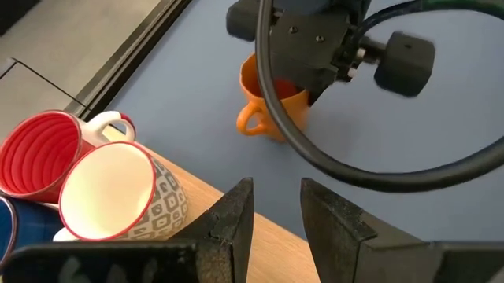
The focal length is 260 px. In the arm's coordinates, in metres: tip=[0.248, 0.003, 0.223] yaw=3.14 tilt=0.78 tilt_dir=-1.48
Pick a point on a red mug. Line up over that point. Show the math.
Red mug: at (35, 158)
Spot straight below the gripper: (280, 231)
Error right in the image ~ -0.260 m
Error up in the image ~ 0.072 m
Image right, in the arm's axes = (cos(yaw), sin(yaw)) = (cos(3.14), sin(3.14)) = (-1.000, 0.002)
Image up, in the arm's axes = (-sin(yaw), cos(yaw)) = (-0.002, -1.000)
Move = error right * image right + error up * image up = -0.260 * (-1.000, 0.002) + 0.072 * (-0.002, -1.000) = (0.260, -0.073) m
Target = tip + move = (0.248, 0.003) + (0.260, -0.073) = (0.508, -0.070) m
Distance to move = sqrt(0.260**2 + (-0.073)**2) = 0.270 m
Lined up before moving (within 0.02 m)? 0.270 >= 0.02, so no
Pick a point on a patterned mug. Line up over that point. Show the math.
Patterned mug: at (119, 197)
Spot straight below the gripper: (280, 231)
Error right in the image ~ -0.143 m
Error up in the image ~ 0.022 m
Image right, in the arm's axes = (cos(yaw), sin(yaw)) = (cos(3.14), sin(3.14)) = (-1.000, 0.002)
Image up, in the arm's axes = (-sin(yaw), cos(yaw)) = (-0.002, -1.000)
Move = error right * image right + error up * image up = -0.143 * (-1.000, 0.002) + 0.022 * (-0.002, -1.000) = (0.143, -0.022) m
Target = tip + move = (0.248, 0.003) + (0.143, -0.022) = (0.391, -0.019) m
Distance to move = sqrt(0.143**2 + (-0.022)**2) = 0.145 m
Lined up before moving (within 0.02 m)? 0.145 >= 0.02, so no
